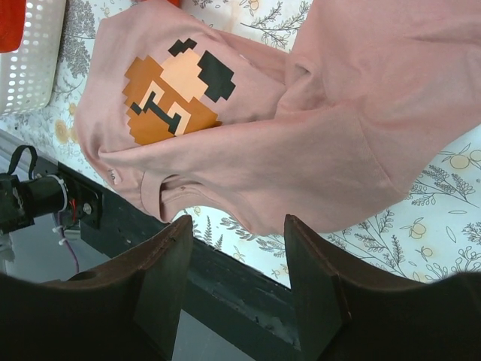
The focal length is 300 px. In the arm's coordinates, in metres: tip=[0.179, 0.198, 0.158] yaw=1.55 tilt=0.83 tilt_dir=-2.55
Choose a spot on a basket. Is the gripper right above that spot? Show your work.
Basket: pixel (27, 68)
Spot straight below the gripper: (300, 187)
Offset right in the image ≈ -0.398 m
Offset up in the image ≈ 0.117 m
Image right, in the arm's axes = (cos(yaw), sin(yaw)) = (cos(1.55), sin(1.55)) = (0.021, 1.000)
Image up, in the arm's axes = (-sin(yaw), cos(yaw)) = (-1.000, 0.021)
Move = offset right × image right + offset up × image up = -0.398 × (0.021, 1.000) + 0.117 × (-1.000, 0.021) = (-0.125, -0.396) m
New position = tip + move = (0.179, 0.198) + (-0.125, -0.396) = (0.054, -0.198) m
Length of the move = √((-0.125)² + (-0.396)²) = 0.415 m
Lined up (within 0.02 m)? 0.415 ≥ 0.02, so no
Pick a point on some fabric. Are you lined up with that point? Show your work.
Fabric: pixel (374, 88)
Spot straight below the gripper: (300, 187)
Offset right in the image ≈ 0.042 m
Offset up in the image ≈ 0.070 m
Image right, in the arm's axes = (cos(yaw), sin(yaw)) = (cos(1.55), sin(1.55)) = (0.021, 1.000)
Image up, in the arm's axes = (-sin(yaw), cos(yaw)) = (-1.000, 0.021)
Move = offset right × image right + offset up × image up = 0.042 × (0.021, 1.000) + 0.070 × (-1.000, 0.021) = (-0.069, 0.043) m
New position = tip + move = (0.179, 0.198) + (-0.069, 0.043) = (0.110, 0.241) m
Length of the move = √((-0.069)² + 0.043²) = 0.081 m
Lined up (within 0.02 m)? 0.081 ≥ 0.02, so no
